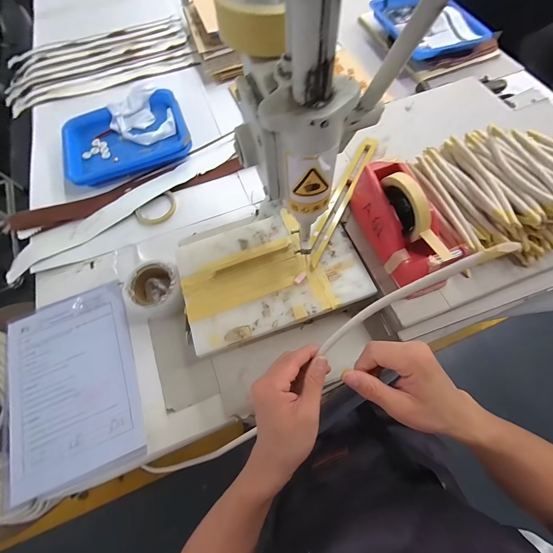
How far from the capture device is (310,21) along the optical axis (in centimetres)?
17.5

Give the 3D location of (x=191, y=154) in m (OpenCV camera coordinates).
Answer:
(-0.201, -0.287, 0.651)

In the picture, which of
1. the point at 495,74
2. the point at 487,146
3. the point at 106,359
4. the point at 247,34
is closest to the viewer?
the point at 247,34

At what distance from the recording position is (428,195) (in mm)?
447

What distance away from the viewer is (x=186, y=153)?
647mm

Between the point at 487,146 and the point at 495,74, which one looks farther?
the point at 495,74

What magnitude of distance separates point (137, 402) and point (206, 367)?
0.121m

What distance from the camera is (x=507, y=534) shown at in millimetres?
254

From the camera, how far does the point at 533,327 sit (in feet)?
3.125

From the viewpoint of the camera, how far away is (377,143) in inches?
21.61

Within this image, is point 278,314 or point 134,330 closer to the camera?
point 278,314

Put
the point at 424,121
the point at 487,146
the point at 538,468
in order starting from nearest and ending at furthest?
the point at 538,468, the point at 487,146, the point at 424,121

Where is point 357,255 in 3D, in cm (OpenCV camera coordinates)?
(13.6, -3.5, 46.5)

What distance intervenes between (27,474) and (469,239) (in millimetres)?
736

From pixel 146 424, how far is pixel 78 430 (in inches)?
4.31

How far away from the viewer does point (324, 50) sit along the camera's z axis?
19.0cm

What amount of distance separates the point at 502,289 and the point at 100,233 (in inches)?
29.96

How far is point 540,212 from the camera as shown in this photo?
369 millimetres

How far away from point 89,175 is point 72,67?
0.437m

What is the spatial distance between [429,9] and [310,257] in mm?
315

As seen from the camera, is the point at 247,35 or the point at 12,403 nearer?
the point at 247,35

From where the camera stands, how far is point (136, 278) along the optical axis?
495 millimetres

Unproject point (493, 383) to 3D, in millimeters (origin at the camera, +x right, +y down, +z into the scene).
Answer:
(828, 410, 1054)
